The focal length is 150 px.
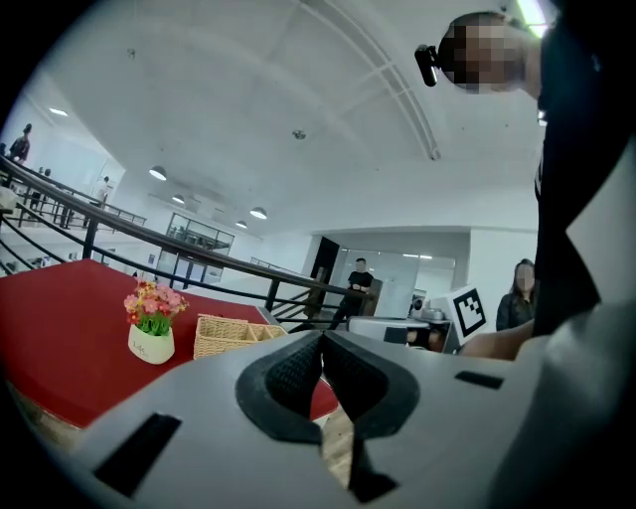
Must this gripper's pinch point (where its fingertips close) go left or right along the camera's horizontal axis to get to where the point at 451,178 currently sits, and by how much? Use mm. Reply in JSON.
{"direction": "right", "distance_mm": 2069}

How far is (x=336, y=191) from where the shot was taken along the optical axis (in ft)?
12.112

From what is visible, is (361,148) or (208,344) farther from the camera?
(361,148)

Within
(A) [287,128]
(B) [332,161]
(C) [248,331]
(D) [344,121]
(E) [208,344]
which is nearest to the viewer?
(E) [208,344]

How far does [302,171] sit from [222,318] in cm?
428.5

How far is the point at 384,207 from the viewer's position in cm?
257.8

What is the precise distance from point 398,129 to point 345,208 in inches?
75.21

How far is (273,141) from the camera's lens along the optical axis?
3.014m

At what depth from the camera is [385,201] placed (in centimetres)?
259.6

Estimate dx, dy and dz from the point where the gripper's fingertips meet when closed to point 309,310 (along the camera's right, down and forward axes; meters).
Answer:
(-0.278, 1.291, 3.397)

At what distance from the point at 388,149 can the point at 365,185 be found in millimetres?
887

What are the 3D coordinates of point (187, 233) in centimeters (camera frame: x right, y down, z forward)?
(-602.9, -101.8, 540.8)

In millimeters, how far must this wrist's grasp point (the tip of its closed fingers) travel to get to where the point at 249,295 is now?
1181

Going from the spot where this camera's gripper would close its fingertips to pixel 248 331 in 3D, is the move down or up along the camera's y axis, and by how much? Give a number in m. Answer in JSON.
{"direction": "down", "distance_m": 0.223}

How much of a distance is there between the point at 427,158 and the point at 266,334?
3.285 meters

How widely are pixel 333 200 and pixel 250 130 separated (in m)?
2.694

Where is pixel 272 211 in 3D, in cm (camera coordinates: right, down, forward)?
(-210.0, -195.0, 624.7)

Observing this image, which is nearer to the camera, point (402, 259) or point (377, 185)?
point (377, 185)

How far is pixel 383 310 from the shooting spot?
403.1cm

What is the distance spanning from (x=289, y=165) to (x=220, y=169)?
9.529 ft

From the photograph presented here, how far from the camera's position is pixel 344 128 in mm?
2297

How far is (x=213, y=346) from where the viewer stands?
0.321m

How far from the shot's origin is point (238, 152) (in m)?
3.529

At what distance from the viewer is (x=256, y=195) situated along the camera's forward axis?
561.7 cm

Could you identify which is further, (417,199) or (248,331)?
(417,199)

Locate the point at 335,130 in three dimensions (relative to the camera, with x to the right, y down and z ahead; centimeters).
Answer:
(28.6, -242.9, 240.0)

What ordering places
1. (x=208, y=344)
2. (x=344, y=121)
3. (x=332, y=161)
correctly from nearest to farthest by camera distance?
(x=208, y=344) < (x=344, y=121) < (x=332, y=161)
